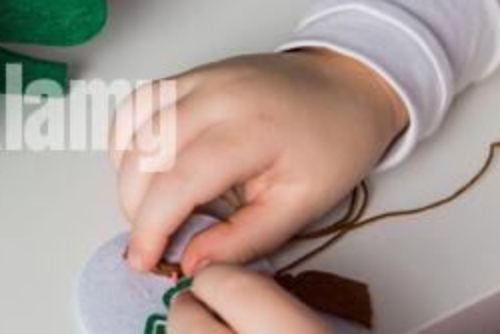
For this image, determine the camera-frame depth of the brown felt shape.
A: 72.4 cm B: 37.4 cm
A
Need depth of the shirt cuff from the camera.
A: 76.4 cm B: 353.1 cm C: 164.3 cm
A
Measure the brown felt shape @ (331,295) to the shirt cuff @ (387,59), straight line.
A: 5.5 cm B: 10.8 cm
B
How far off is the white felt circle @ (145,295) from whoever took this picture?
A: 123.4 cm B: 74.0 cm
B
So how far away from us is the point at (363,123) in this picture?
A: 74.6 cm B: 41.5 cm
A
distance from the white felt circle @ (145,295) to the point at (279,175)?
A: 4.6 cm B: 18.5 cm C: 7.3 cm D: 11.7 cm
C
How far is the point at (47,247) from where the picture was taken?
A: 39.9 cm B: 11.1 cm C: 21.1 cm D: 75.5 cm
D
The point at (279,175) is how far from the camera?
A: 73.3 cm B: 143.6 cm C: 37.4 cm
A
